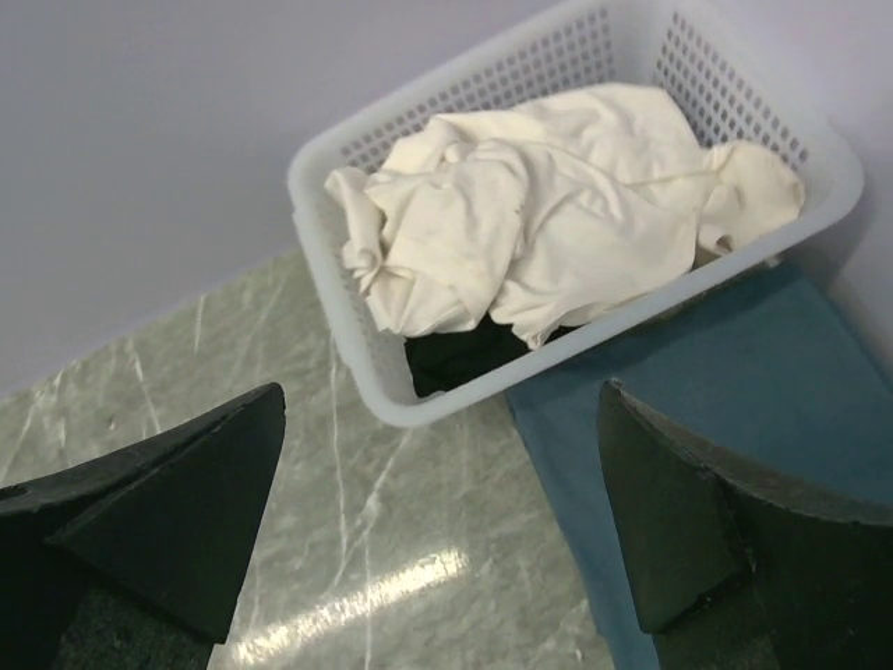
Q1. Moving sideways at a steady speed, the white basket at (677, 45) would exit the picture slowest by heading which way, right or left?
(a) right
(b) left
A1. (b)

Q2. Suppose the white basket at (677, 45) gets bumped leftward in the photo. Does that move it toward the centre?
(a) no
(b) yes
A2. (b)

